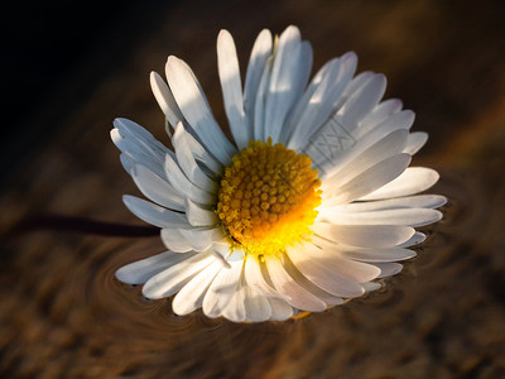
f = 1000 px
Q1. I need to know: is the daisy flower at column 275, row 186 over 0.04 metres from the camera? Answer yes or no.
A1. Yes

